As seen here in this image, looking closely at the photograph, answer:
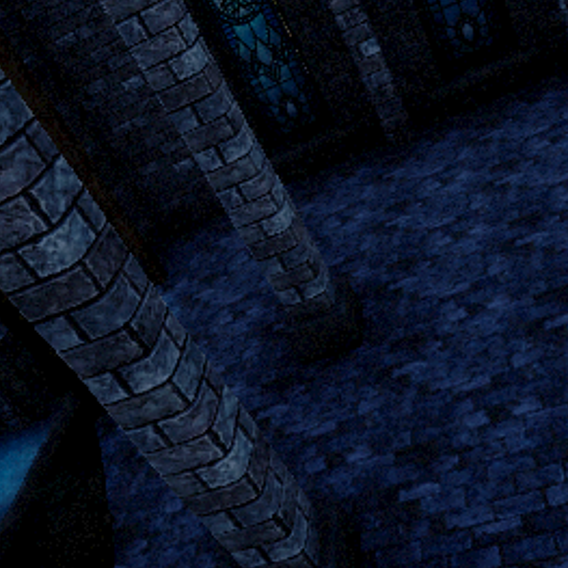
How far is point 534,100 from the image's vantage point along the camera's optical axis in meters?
10.1

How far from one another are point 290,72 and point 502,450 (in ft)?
25.1

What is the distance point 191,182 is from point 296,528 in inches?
326

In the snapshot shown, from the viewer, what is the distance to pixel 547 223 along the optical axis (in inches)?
293

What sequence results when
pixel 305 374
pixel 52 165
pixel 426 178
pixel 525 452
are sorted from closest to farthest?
pixel 52 165 → pixel 525 452 → pixel 305 374 → pixel 426 178

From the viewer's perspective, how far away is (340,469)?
5.98 m

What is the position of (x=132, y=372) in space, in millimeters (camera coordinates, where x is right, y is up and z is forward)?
(-790, -479, 3736)

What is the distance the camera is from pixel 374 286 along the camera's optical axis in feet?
26.5

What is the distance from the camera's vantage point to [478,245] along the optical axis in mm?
7748

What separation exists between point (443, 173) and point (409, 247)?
5.63 ft

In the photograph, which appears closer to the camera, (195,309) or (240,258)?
(195,309)

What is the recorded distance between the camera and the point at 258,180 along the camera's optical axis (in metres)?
6.41

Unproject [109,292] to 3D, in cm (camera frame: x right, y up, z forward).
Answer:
(-86, -5, 353)

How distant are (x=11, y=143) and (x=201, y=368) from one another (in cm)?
161

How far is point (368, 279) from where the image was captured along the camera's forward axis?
8270 millimetres

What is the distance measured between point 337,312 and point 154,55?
296cm

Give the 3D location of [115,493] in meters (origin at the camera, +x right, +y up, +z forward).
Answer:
(-1.72, -2.19, 7.26)

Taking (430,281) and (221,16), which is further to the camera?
(221,16)

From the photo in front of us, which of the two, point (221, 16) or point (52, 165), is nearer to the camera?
point (52, 165)

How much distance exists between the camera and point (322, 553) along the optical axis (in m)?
4.70

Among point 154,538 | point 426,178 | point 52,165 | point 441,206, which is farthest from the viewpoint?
point 426,178

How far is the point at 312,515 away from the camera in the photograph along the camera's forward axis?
4.79 m

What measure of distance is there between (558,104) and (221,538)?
25.9ft
